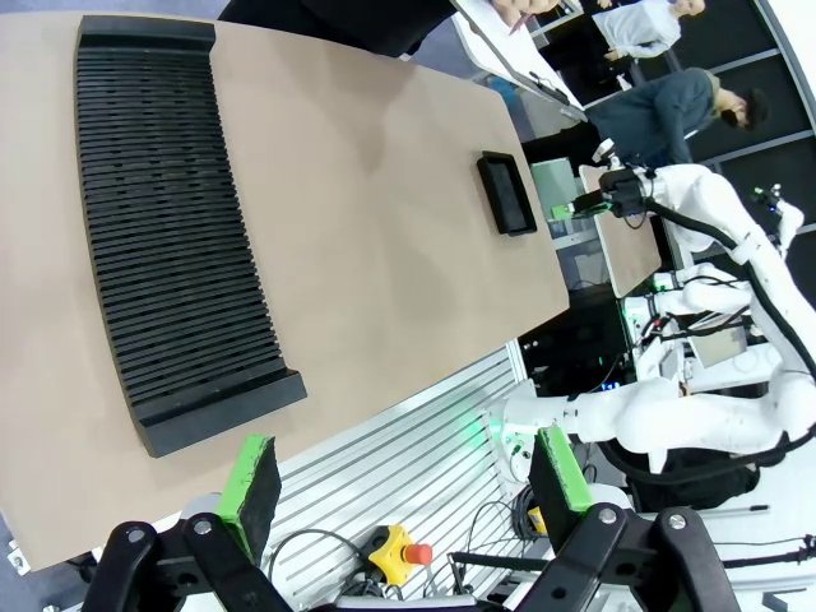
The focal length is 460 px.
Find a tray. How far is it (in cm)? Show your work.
Pixel: (506, 191)
Opposite edges: (492, 152), (519, 233)
Size in the image = √((519 − 492)² + (233 − 152)²) = 85 px
Physical size ≈ 18.8 cm
Distance = focal length × physical size / size in the image = 460 × 18.8 / 85 = 101.7 cm
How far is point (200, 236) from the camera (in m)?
0.454
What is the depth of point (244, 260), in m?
0.488
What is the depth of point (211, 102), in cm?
48.4
